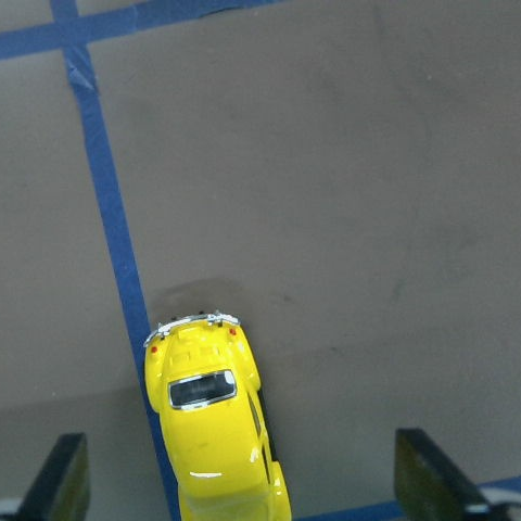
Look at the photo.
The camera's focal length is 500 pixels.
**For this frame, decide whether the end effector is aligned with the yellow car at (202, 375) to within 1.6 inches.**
Yes.

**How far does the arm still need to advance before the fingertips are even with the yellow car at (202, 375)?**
32 millimetres.

